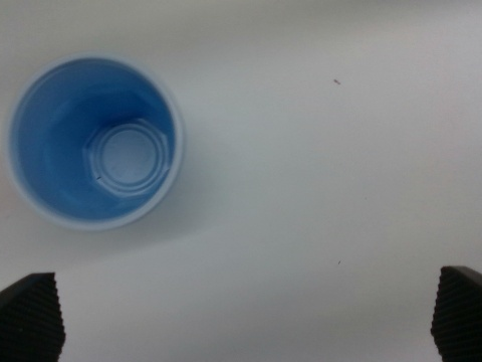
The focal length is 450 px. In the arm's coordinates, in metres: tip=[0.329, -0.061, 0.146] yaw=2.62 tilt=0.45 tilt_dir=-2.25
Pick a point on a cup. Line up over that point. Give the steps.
Cup: at (95, 130)
Spot straight below the gripper: (223, 261)
Offset right in the image ≈ -0.072 m
Offset up in the image ≈ 0.073 m
Image right, in the arm's axes = (cos(yaw), sin(yaw)) = (cos(2.62), sin(2.62)) = (-0.867, 0.498)
Image up, in the arm's axes = (-sin(yaw), cos(yaw)) = (-0.498, -0.867)
Move = offset right × image right + offset up × image up = -0.072 × (-0.867, 0.498) + 0.073 × (-0.498, -0.867) = (0.026, -0.099) m
Goal = tip + move = (0.329, -0.061) + (0.026, -0.099) = (0.355, -0.160) m
Distance to move = √(0.026² + (-0.099)²) = 0.102 m
Already lined up (within 0.02 m)? 0.102 ≥ 0.02, so no
